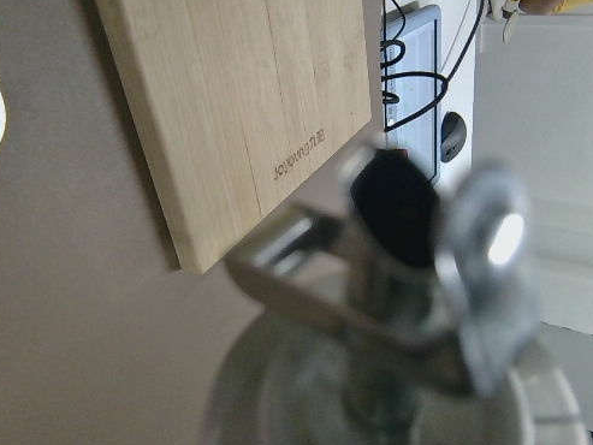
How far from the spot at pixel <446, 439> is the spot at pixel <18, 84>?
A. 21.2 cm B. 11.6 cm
A
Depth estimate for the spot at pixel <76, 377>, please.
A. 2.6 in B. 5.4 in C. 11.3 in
C
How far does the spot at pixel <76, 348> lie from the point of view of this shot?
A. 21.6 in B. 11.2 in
B
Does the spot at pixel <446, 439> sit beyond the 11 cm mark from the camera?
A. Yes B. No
A
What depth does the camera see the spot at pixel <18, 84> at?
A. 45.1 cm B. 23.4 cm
B
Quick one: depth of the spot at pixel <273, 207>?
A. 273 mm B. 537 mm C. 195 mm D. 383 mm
D
